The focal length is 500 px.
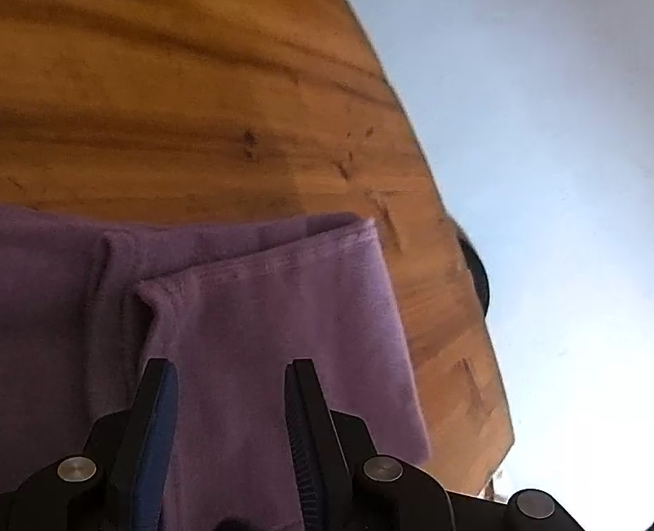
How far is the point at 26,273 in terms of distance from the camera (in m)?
0.134

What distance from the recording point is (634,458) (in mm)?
1275

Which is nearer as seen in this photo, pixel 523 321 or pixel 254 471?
pixel 254 471

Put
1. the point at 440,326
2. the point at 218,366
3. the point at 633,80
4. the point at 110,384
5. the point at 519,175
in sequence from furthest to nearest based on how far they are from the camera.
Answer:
the point at 519,175 > the point at 633,80 > the point at 440,326 > the point at 218,366 > the point at 110,384

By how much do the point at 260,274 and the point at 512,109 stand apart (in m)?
1.328

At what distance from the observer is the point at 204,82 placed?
0.850ft

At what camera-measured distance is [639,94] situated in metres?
1.103

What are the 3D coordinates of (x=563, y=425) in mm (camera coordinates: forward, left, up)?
(1403, -762, -498)

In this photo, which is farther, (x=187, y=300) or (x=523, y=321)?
(x=523, y=321)

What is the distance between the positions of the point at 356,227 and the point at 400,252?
0.416 feet

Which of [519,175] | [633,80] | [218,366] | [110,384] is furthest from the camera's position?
[519,175]

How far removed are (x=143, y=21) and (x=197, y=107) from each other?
0.060 metres

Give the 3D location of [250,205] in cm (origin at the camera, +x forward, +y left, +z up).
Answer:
(25.4, 3.9, 3.1)

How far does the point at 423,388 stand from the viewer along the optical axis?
1.097 ft

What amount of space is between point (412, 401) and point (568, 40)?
4.270 ft

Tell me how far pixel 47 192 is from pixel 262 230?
0.290ft

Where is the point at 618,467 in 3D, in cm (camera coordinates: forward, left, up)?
(130.6, -95.0, -63.1)

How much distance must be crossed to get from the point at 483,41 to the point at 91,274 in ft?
4.686

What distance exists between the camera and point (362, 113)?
406 millimetres

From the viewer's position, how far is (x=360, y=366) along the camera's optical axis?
238mm

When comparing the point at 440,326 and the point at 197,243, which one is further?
the point at 440,326

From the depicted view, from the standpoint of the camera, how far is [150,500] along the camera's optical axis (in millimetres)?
82

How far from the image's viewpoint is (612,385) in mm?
1296
